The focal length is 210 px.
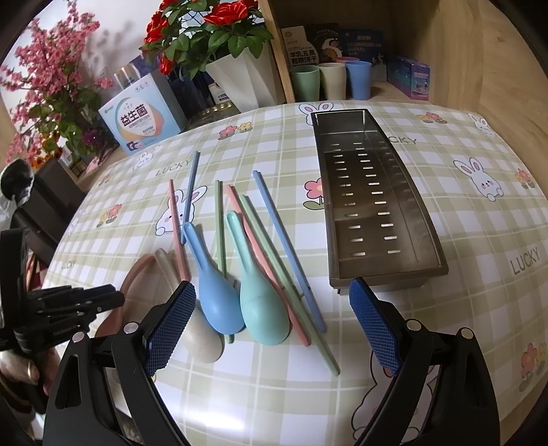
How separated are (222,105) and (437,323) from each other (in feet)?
2.555

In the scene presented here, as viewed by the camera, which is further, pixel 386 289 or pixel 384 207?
pixel 384 207

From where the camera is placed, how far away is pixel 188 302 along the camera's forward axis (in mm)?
98

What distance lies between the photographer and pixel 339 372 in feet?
0.434

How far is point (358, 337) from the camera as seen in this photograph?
145 mm

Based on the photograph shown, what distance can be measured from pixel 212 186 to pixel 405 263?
27.8 cm

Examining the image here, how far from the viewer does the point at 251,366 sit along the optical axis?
0.151m

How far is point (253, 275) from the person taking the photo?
7.49 inches

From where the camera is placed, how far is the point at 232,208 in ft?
0.888

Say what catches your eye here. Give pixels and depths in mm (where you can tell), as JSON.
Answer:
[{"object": "blue spoon", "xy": [212, 292], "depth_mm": 180}, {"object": "blue-and-white box", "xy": [144, 120], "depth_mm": 537}, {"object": "wooden wall", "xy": [497, 62]}, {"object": "steel perforated tray", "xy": [373, 192], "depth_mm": 230}]

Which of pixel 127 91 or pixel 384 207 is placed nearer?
pixel 384 207

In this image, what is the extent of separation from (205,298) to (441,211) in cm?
27.0

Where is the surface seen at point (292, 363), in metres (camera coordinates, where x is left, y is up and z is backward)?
(-0.018, -0.110, -0.146)

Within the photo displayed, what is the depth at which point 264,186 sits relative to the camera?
0.273 m

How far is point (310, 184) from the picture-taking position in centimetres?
26.2

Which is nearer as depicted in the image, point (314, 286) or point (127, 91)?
point (314, 286)

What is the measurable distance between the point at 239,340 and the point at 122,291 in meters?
0.164

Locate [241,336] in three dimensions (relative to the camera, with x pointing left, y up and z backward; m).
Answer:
(0.026, -0.096, -0.170)
